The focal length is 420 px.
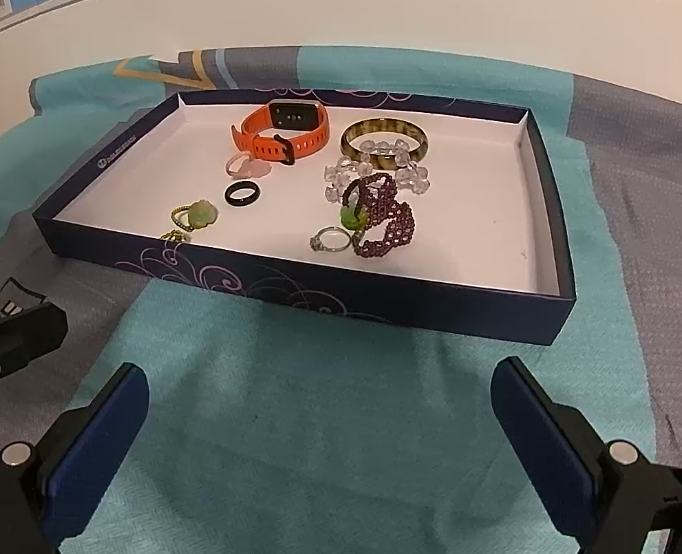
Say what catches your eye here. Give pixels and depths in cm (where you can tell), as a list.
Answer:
- dark purple bead bracelet (385, 217)
- silver ring (333, 241)
- cloth (315, 495): 13.5 cm
- black ring (241, 193)

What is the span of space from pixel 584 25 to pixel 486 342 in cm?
30.1

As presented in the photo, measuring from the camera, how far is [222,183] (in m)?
0.271

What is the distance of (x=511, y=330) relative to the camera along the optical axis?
0.169 m

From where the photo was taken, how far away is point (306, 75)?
1.187ft

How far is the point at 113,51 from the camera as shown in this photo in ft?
1.356

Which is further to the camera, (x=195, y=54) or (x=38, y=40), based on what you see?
(x=38, y=40)

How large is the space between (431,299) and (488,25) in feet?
0.916

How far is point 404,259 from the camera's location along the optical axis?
21.4 centimetres

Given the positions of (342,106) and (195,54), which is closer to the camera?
(342,106)

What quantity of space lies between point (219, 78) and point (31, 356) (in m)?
0.362

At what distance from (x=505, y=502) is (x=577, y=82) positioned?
13.25 inches

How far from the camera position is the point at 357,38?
1.135ft

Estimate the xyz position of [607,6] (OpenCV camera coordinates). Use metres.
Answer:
(0.234, -0.224, 0.252)

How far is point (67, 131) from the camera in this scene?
0.383 meters

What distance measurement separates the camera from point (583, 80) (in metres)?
0.298

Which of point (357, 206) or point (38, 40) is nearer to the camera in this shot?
point (357, 206)

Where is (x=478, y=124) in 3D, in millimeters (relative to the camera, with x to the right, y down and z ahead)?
(104, -112, 287)
